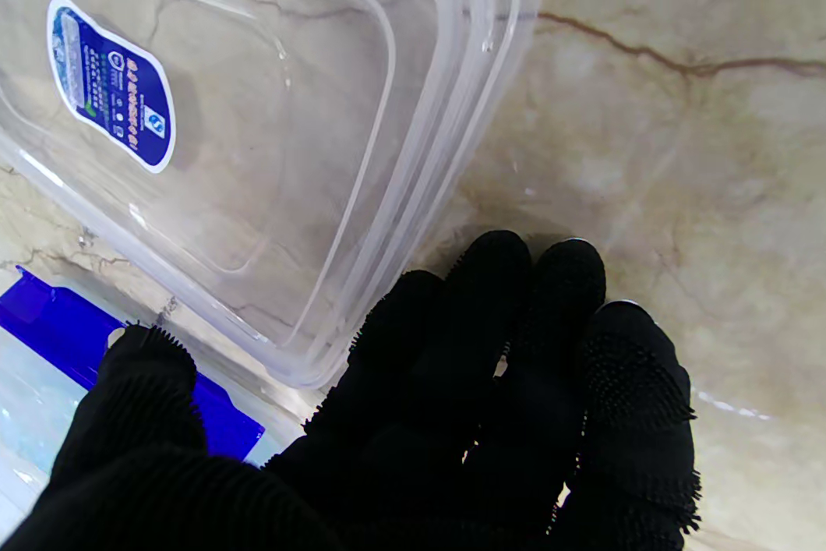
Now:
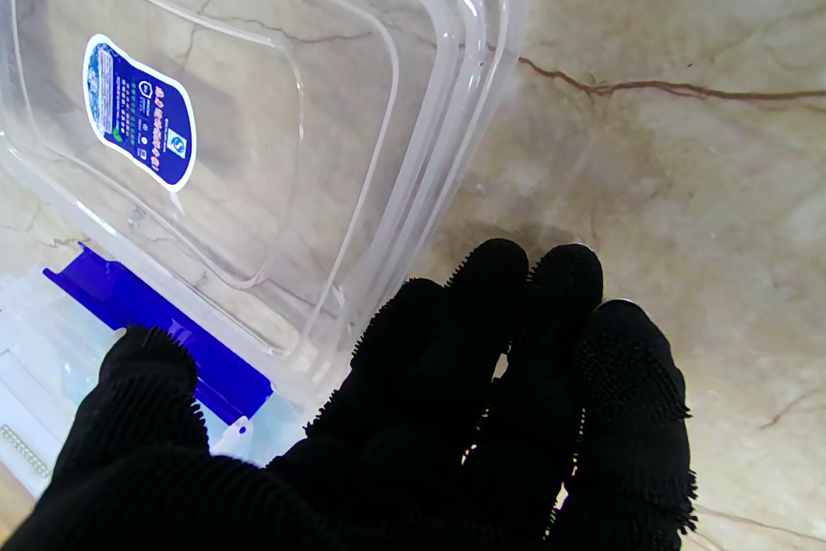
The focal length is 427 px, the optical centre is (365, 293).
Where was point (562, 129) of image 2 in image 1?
[644, 120]
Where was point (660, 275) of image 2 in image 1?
[756, 295]
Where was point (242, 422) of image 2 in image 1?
hidden
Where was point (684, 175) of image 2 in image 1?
[802, 175]
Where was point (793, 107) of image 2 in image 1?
out of view
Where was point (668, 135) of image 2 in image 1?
[786, 125]
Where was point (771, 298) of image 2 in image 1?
out of view
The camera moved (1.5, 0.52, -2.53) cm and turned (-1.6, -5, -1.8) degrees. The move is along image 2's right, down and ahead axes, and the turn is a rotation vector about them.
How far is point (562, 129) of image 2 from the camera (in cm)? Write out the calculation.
Match in image 1: (644, 120)
Lens distortion: small
Without the rotation = (644, 120) rotated by (1.6, 5, 1.8) degrees = (711, 104)
Disparity in x = 711 - 562 = 149 px
Pixels from centre = 711 - 365 = 346 px
Depth = (focal length * move right - pixels from centre * move ahead) / disparity = (427 * 1.5 - 346 * (-2.53)) / 149 = (640.5 - (-875.38)) / 149 = 1515.88 / 149 = 10.2 cm
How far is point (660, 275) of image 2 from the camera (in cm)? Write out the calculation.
Match in image 1: (756, 295)
Lens distortion: small
Without the rotation = (756, 295) rotated by (1.6, 5, 1.8) degrees = (830, 297)
Disparity in x = 830 - 660 = 170 px
Pixels from centre = 830 - 365 = 465 px
Depth = (focal length * move right - pixels from centre * move ahead) / disparity = (427 * 1.5 - 465 * (-2.53)) / 170 = (640.5 - (-1176.45)) / 170 = 1816.95 / 170 = 10.7 cm
